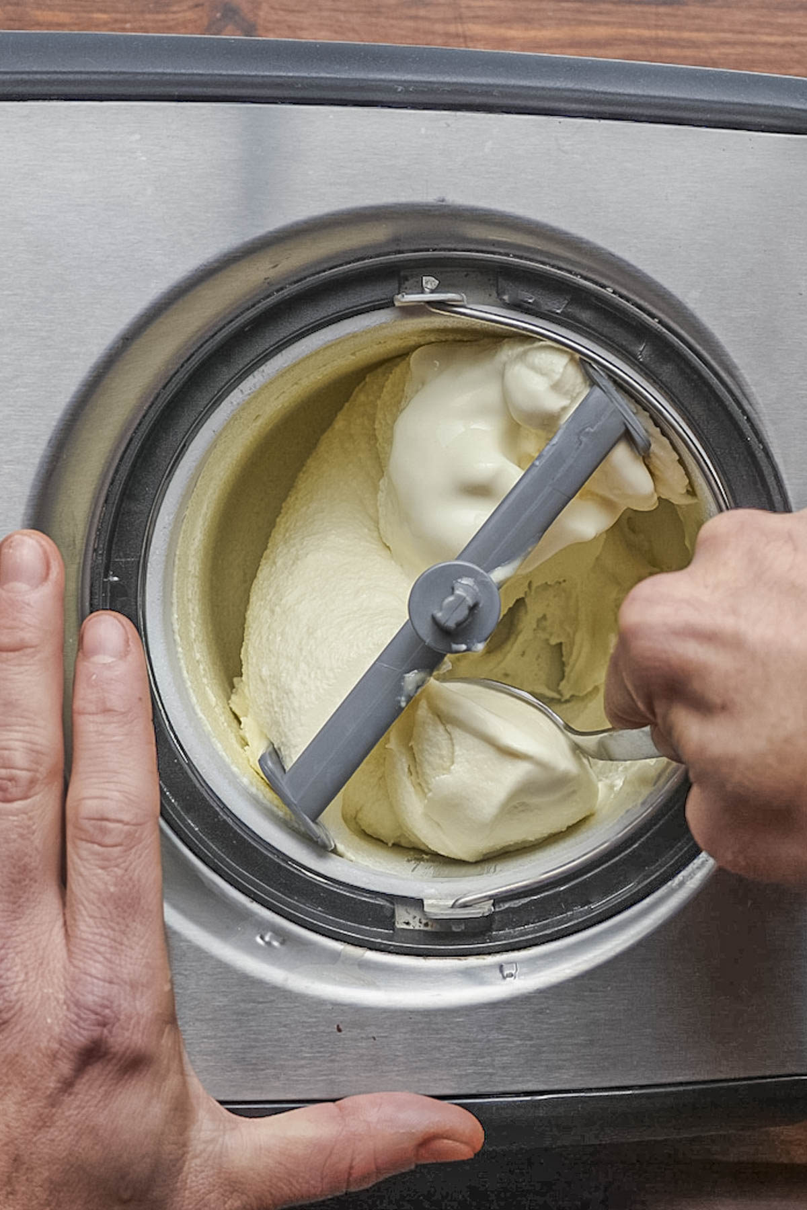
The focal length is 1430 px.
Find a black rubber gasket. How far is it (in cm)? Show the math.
Location: (230, 369)
Edges: (361, 940), (463, 253)
Span in pixels = sqrt((463 - 361)^2 + (940 - 253)^2) = 695 px
Physical span ≈ 17.3 cm
Distance from the camera = focal length * physical span / span in pixels = 1430 * 17.3 / 695 = 35.6 cm
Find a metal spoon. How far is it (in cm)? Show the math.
Location: (581, 739)
Edges: (452, 677), (661, 754)
Span in pixels = sqrt((661 - 452)^2 + (754 - 677)^2) = 223 px
Physical span ≈ 5.9 cm
Distance from the camera = focal length * physical span / span in pixels = 1430 * 5.9 / 223 = 37.8 cm
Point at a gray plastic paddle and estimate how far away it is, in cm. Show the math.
Location: (451, 605)
Edges: (288, 809), (619, 394)
Span in pixels = sqrt((619 - 288)^2 + (809 - 394)^2) = 531 px
Physical span ≈ 13.1 cm
Distance from the camera = focal length * physical span / span in pixels = 1430 * 13.1 / 531 = 35.3 cm
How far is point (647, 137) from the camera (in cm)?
35.0
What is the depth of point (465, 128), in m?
0.34
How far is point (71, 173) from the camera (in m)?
0.34
